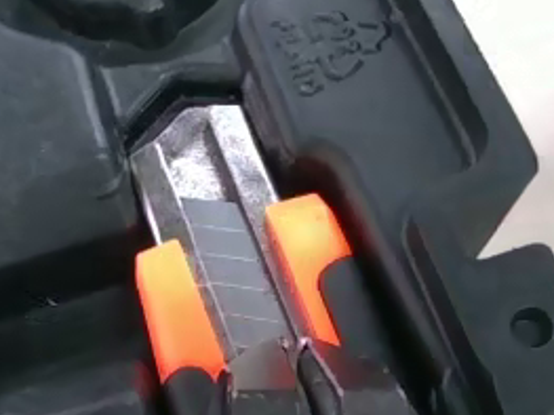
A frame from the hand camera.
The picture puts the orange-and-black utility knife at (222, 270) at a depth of 10.9 cm.
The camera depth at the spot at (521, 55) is 13.9 cm.
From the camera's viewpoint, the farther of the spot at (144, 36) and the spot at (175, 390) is the spot at (144, 36).
